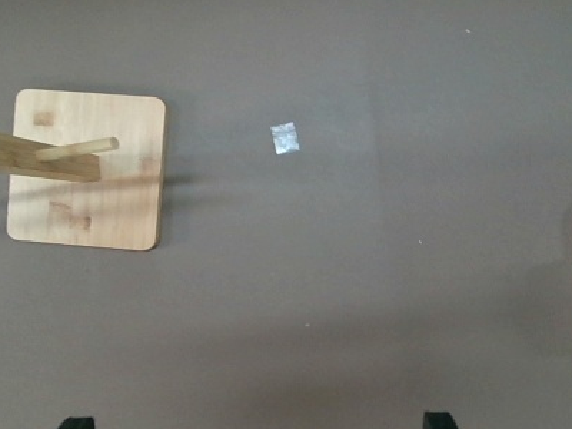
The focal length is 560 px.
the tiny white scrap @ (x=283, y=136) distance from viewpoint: 58 centimetres
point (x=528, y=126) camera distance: 56 centimetres
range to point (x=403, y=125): 57 centimetres
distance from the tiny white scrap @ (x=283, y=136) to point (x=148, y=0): 20 centimetres
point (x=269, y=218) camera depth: 58 centimetres
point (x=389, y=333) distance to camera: 57 centimetres
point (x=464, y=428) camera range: 56 centimetres
